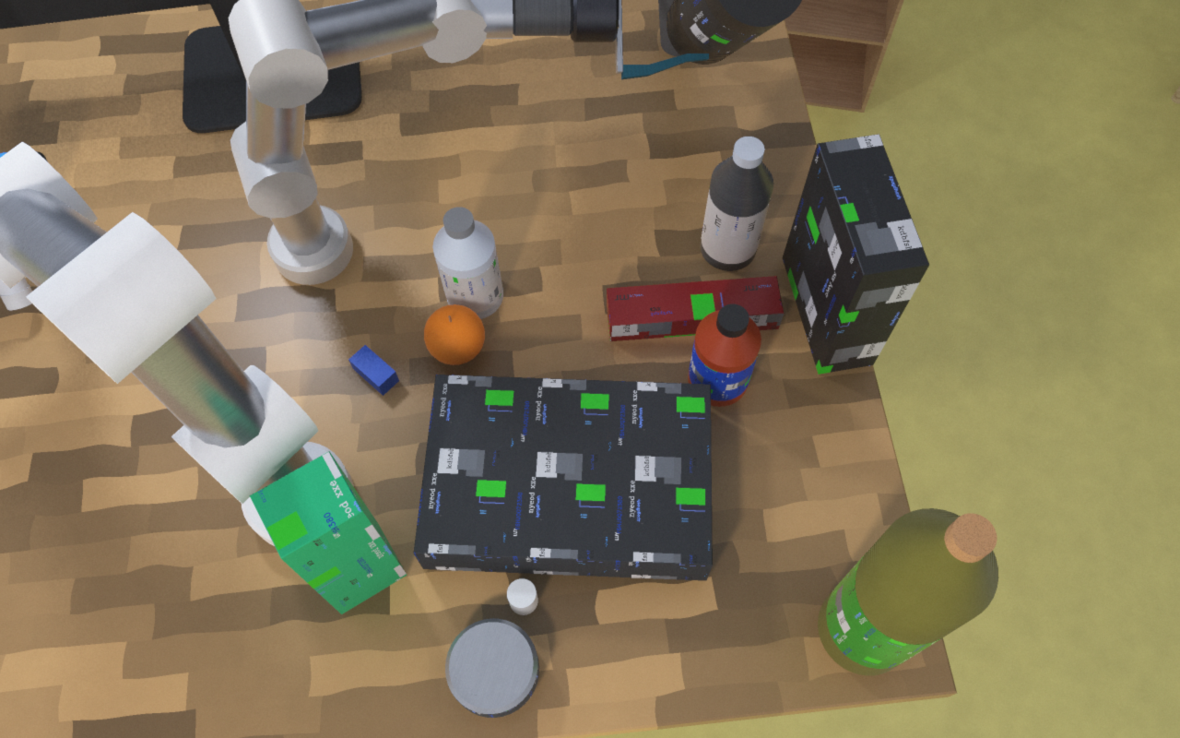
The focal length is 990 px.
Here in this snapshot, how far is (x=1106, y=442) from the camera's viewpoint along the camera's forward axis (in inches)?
80.05

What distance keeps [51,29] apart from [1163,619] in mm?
2097

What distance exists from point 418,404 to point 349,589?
0.22 m

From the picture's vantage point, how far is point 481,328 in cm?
104.7

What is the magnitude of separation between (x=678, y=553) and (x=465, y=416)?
24.9cm

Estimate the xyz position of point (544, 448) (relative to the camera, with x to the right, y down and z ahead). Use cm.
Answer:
(-4.5, 7.8, 96.8)

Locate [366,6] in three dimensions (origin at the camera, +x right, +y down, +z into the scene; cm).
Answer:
(-20.9, -33.8, 92.3)

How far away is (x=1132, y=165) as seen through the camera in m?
2.34

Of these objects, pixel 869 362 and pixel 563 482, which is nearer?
pixel 563 482

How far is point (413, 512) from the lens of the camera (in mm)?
1002

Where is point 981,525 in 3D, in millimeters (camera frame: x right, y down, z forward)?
(265, 106, 670)

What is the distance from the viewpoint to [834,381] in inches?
41.81

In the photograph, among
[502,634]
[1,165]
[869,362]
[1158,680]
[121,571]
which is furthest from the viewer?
[1158,680]

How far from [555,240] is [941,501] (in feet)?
3.92

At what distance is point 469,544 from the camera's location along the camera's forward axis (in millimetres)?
926

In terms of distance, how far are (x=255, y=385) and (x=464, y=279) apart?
26.9 cm

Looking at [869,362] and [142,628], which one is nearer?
[142,628]

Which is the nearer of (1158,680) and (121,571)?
(121,571)

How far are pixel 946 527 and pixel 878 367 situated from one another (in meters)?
1.47

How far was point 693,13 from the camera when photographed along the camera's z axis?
0.99 meters

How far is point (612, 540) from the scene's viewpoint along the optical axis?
927 mm

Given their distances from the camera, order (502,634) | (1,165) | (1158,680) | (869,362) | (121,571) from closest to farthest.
1. (1,165)
2. (502,634)
3. (121,571)
4. (869,362)
5. (1158,680)

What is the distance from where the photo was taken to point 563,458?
37.92 inches
